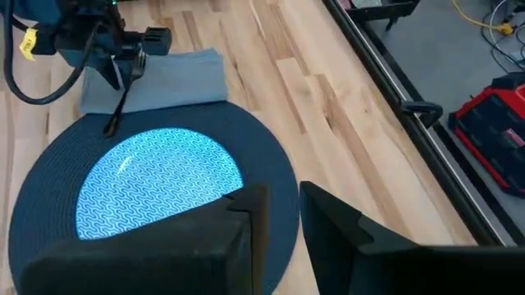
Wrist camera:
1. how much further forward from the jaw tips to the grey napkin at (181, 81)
387 millimeters along the approach axis.
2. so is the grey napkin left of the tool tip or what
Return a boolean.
True
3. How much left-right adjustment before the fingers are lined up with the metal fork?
Roughly 204 millimeters to the left for the metal fork.
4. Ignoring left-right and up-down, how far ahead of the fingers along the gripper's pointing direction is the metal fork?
Around 347 millimeters to go.
